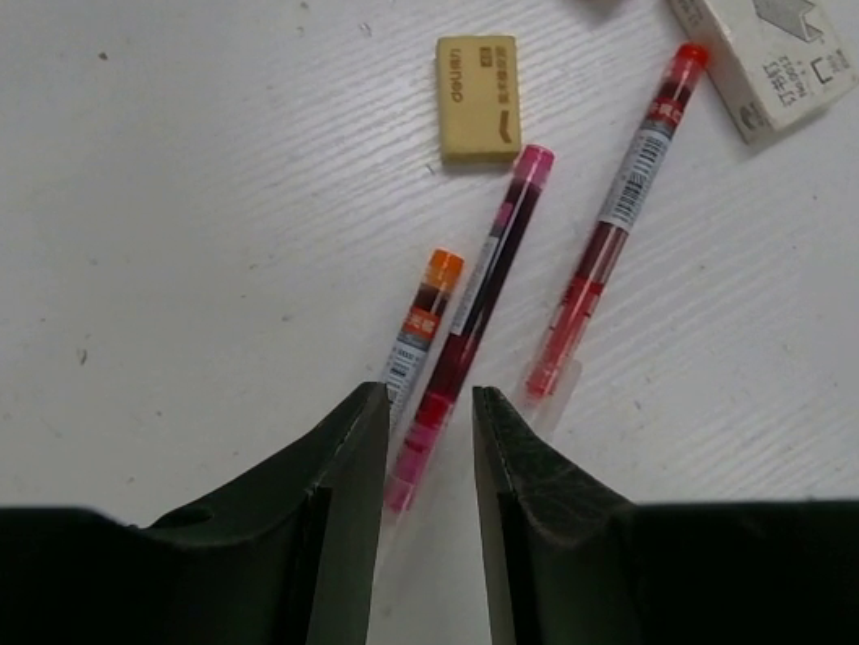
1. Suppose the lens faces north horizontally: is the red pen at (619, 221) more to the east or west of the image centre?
east
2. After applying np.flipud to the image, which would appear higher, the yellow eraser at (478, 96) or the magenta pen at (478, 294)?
the magenta pen
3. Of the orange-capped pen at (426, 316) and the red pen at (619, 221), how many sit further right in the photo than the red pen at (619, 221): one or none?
none
